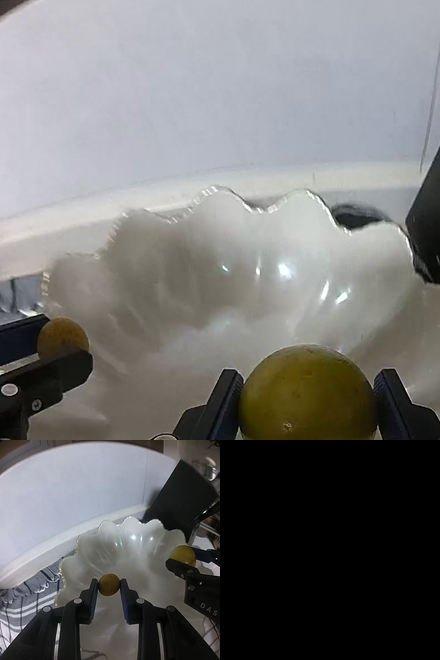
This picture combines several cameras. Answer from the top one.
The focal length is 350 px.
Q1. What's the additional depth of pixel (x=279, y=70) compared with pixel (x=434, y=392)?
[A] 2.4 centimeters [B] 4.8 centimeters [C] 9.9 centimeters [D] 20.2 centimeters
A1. C

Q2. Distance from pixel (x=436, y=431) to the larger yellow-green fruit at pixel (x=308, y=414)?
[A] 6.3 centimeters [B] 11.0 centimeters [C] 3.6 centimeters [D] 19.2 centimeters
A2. C

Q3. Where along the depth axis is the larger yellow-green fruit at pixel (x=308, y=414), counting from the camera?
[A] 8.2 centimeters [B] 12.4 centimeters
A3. A

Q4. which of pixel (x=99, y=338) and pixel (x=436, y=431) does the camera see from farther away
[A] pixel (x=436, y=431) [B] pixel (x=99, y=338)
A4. B

